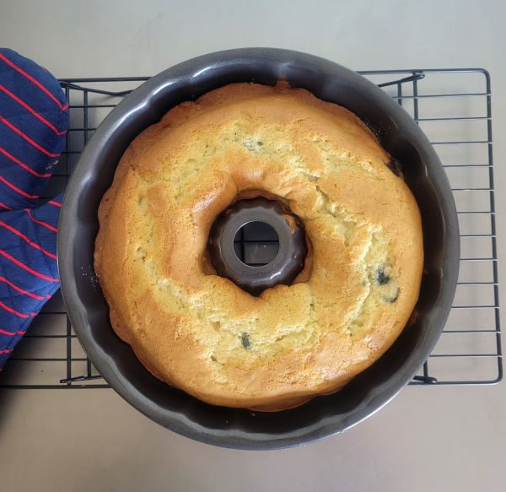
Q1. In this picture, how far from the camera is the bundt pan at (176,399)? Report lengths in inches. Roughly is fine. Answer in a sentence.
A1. It's roughly 20 inches from the lens.

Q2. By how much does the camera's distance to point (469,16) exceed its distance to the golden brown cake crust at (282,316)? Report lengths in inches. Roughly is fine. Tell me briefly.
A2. About 6 inches.

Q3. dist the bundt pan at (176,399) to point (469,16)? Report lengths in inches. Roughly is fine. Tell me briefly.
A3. Roughly 16 inches in a straight line.

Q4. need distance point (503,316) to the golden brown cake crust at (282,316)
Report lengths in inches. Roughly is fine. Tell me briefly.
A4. 9 inches

